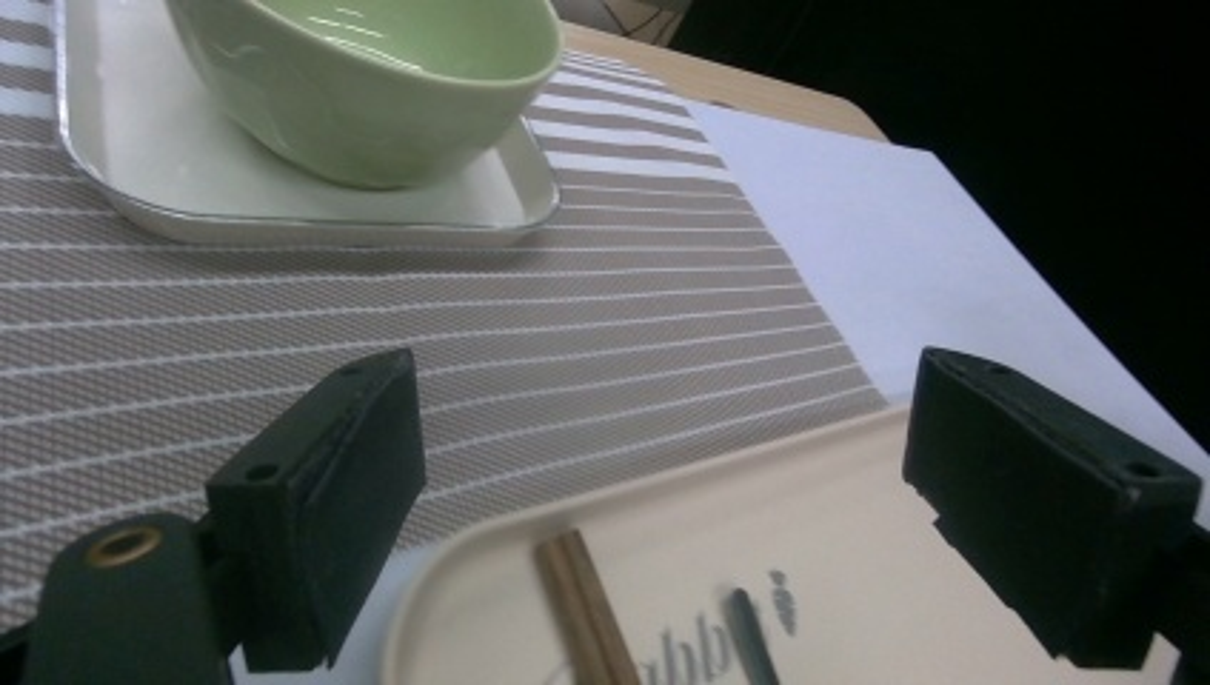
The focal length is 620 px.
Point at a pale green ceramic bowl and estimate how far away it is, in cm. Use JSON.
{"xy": [380, 87], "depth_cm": 16.2}
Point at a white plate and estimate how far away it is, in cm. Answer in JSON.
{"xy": [184, 169], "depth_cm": 18.9}
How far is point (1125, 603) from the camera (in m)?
0.066
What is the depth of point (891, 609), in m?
0.219
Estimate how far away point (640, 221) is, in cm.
29.4
